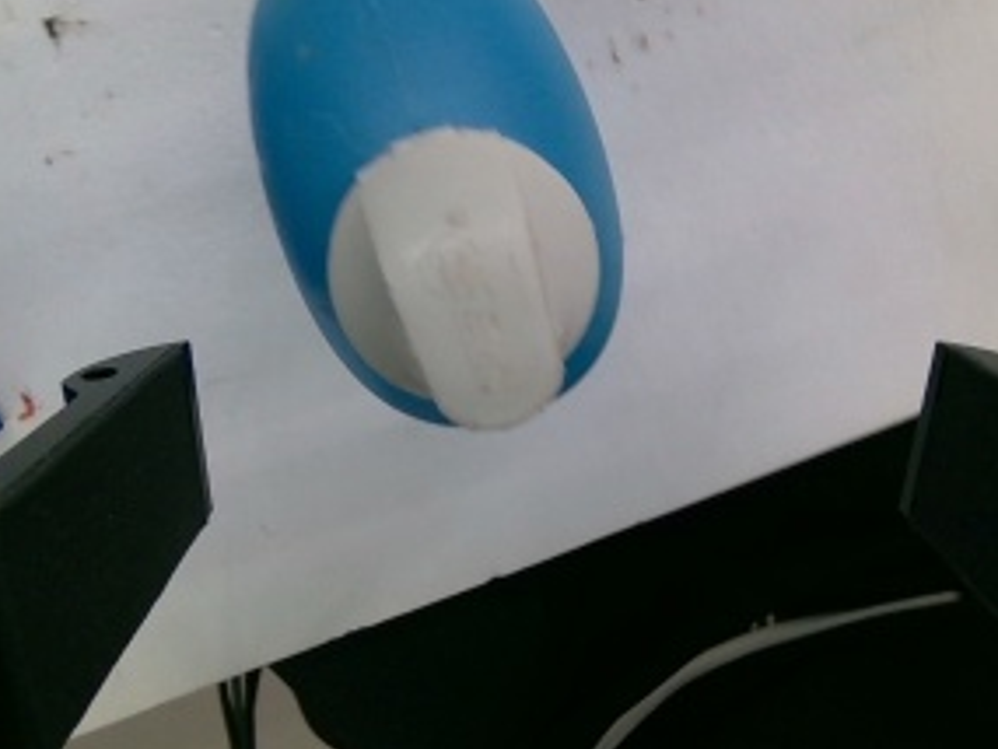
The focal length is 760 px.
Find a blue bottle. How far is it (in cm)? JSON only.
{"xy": [428, 138], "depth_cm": 9.2}
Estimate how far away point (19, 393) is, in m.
0.28
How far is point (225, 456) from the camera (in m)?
0.30
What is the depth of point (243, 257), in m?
0.27
